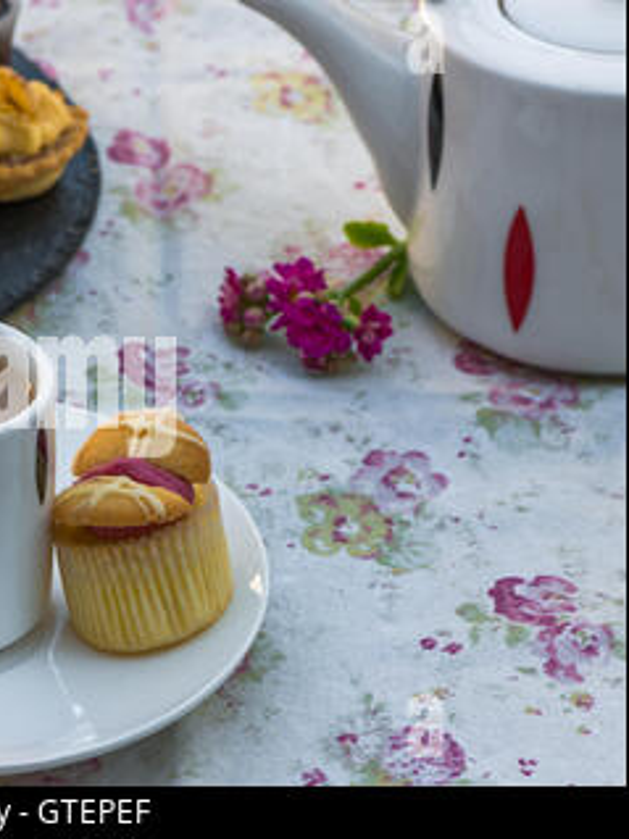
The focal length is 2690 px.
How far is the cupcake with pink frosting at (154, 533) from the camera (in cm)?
69.4
